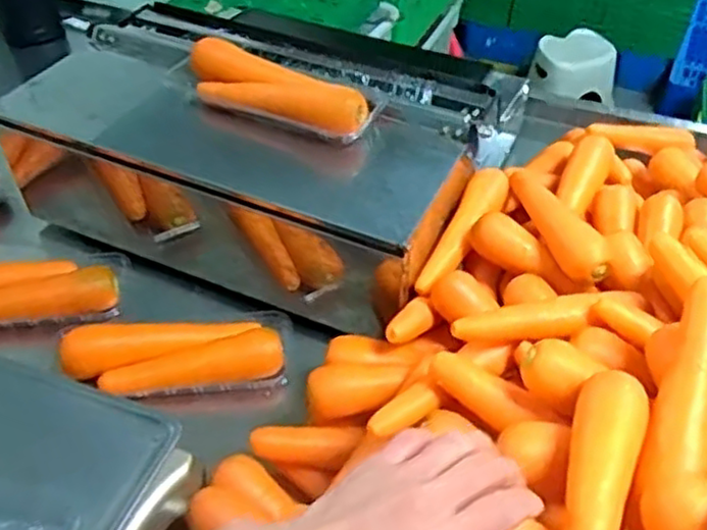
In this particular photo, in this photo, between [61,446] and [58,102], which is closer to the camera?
[61,446]

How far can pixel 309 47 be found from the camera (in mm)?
870

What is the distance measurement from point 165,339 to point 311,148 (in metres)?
0.243

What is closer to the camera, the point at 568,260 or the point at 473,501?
the point at 473,501

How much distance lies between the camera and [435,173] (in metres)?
0.698

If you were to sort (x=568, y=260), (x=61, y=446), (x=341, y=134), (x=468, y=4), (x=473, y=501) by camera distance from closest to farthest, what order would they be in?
1. (x=473, y=501)
2. (x=61, y=446)
3. (x=568, y=260)
4. (x=341, y=134)
5. (x=468, y=4)

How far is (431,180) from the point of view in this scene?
68.9cm

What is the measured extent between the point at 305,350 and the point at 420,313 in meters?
0.152

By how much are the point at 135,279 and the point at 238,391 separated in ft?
0.651

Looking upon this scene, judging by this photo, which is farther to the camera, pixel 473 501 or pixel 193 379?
pixel 193 379

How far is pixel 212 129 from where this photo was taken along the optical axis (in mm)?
780

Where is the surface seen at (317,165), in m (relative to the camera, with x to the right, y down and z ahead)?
(-0.036, -0.106, 0.750)

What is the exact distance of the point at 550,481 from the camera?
0.461m

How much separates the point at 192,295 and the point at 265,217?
7.40 inches

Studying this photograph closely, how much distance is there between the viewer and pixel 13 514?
1.718 feet

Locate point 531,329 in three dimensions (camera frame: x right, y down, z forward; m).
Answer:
(0.147, 0.052, 0.588)

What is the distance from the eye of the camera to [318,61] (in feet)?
2.785

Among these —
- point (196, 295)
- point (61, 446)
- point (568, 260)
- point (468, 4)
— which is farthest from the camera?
point (468, 4)

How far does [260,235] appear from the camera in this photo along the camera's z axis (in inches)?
27.52

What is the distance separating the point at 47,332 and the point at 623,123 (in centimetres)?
78.1

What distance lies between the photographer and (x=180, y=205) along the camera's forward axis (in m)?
0.821

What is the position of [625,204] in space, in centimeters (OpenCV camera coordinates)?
(28.9, -6.5, 73.9)

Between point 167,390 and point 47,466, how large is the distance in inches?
6.40
